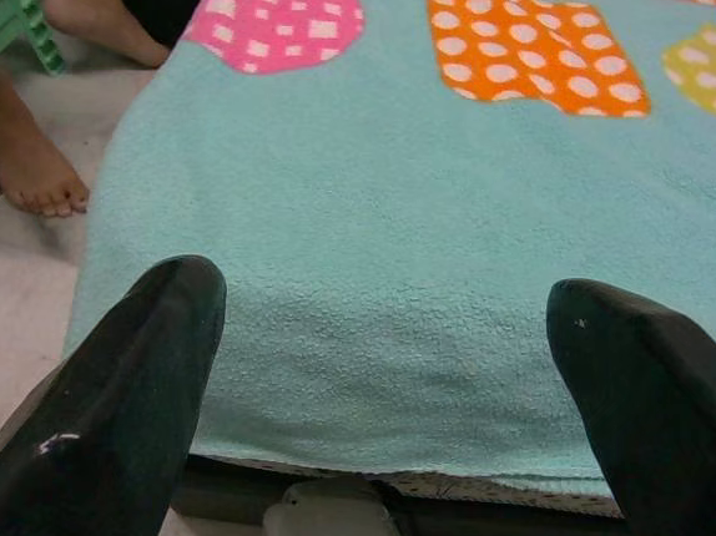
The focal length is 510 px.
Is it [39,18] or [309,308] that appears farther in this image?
[39,18]

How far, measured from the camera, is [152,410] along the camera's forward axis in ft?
0.223

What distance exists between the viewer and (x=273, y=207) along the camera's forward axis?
21.8 cm

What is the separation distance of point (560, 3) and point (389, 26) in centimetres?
15.2

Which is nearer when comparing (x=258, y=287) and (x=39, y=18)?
(x=258, y=287)

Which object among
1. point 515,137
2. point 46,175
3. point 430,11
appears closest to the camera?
point 515,137

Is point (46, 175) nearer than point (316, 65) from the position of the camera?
No

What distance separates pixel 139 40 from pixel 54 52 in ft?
0.504

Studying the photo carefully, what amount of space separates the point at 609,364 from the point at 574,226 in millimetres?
166

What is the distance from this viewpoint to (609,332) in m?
0.081

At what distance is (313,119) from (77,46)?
0.933 metres

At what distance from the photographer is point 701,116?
0.999 ft

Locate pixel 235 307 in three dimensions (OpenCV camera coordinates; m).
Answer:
(-0.046, 0.015, 0.191)

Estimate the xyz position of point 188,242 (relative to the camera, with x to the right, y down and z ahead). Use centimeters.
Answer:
(-6.8, -1.0, 20.2)

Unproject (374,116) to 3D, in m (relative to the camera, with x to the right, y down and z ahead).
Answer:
(0.009, -0.079, 0.262)

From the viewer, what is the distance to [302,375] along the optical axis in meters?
0.195

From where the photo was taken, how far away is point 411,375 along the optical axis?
7.76 inches

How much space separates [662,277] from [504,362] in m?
0.085

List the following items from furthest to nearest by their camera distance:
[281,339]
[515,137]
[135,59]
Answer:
[135,59] > [515,137] > [281,339]

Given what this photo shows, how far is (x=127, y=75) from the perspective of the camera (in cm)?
92.9

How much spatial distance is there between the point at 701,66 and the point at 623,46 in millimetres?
53

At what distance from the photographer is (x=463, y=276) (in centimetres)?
20.9

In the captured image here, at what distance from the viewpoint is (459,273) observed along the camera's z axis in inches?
8.23
